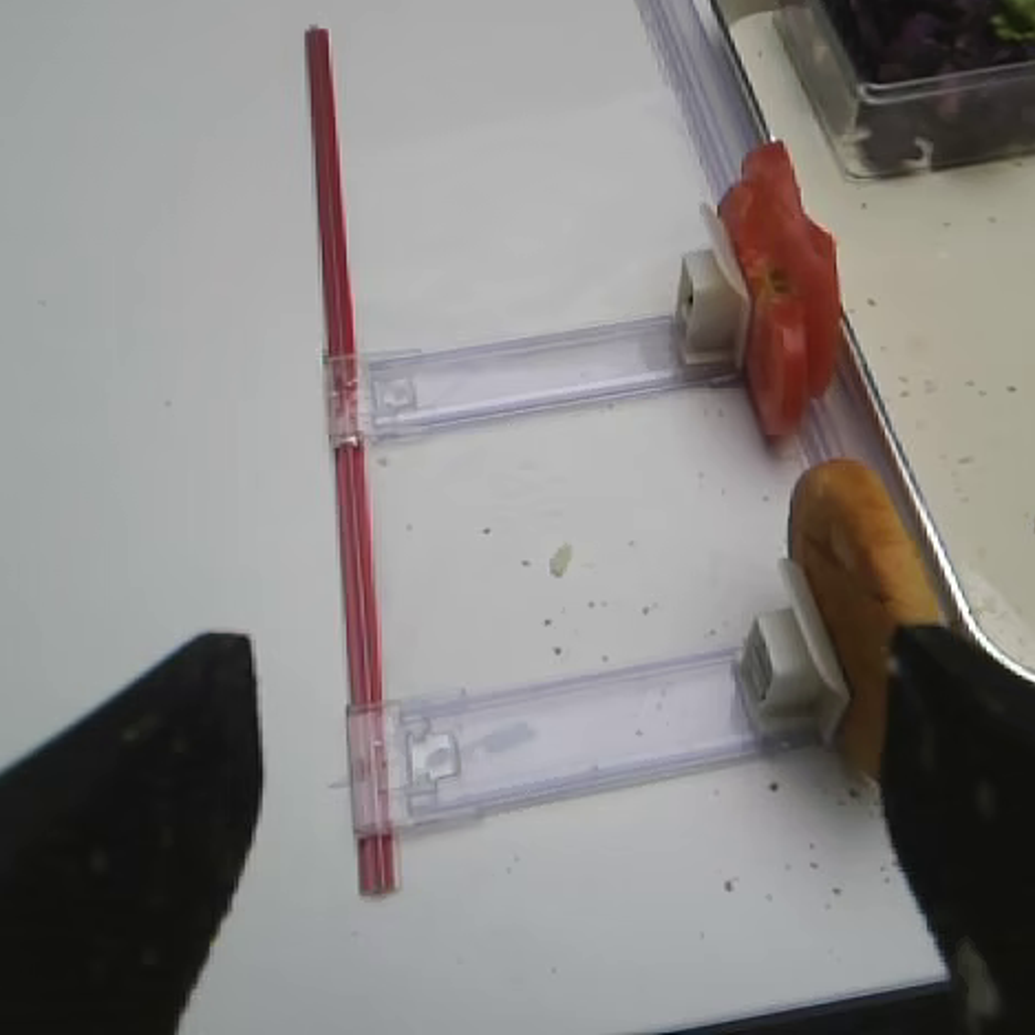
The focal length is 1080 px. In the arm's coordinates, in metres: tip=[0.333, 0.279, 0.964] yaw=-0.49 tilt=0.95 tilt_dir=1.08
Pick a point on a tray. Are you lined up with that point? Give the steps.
Tray: pixel (1003, 636)
Where the gripper would land if lowered vertically: (566, 976)
Error right in the image ~ 0.139 m
Error up in the image ~ 0.096 m
Image right, in the arm's axes = (cos(yaw), sin(yaw)) = (cos(-0.49), sin(-0.49)) = (0.882, -0.471)
Image up, in the arm's axes = (-sin(yaw), cos(yaw)) = (0.471, 0.882)
Move = error right * image right + error up * image up = 0.139 * (0.882, -0.471) + 0.096 * (0.471, 0.882) = (0.168, 0.019) m
Target = tip + move = (0.333, 0.279) + (0.168, 0.019) = (0.501, 0.298) m
Length of the move = sqrt(0.168**2 + 0.019**2) = 0.169 m
Lined up (within 0.02 m)? 0.169 >= 0.02, so no
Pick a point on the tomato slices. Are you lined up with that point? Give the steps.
Tomato slices: pixel (780, 310)
Where the gripper would land if lowered vertically: (566, 976)
Error right in the image ~ 0.072 m
Error up in the image ~ 0.189 m
Image right, in the arm's axes = (cos(yaw), sin(yaw)) = (cos(-0.49), sin(-0.49)) = (0.882, -0.471)
Image up, in the arm's axes = (-sin(yaw), cos(yaw)) = (0.471, 0.882)
Move = error right * image right + error up * image up = 0.072 * (0.882, -0.471) + 0.189 * (0.471, 0.882) = (0.153, 0.133) m
Target = tip + move = (0.333, 0.279) + (0.153, 0.133) = (0.486, 0.412) m
Length of the move = sqrt(0.153**2 + 0.133**2) = 0.203 m
Lined up (within 0.02 m)? 0.203 >= 0.02, so no
